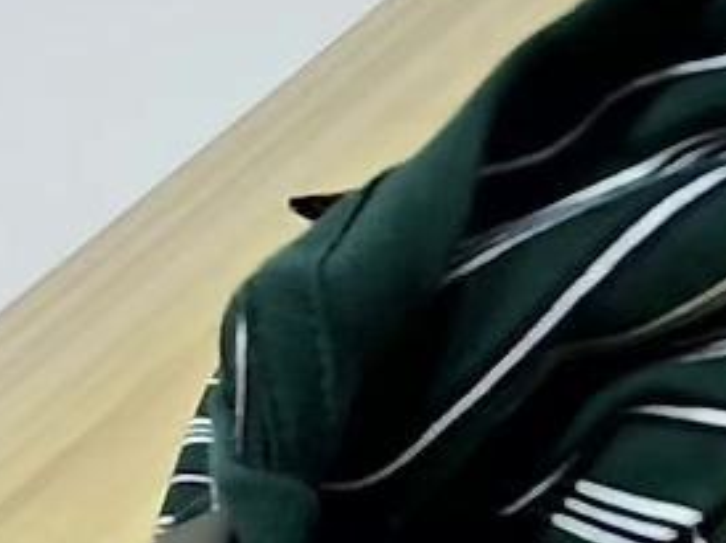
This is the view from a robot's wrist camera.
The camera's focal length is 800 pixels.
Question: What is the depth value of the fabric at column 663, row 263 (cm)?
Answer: 12.0 centimeters

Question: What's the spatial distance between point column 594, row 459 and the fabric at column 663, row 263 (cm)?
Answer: 3.3 centimeters

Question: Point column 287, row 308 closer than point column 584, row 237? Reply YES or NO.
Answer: YES

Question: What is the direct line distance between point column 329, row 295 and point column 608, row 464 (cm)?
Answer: 7.1 centimeters

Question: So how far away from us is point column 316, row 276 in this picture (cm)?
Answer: 8.5 centimeters

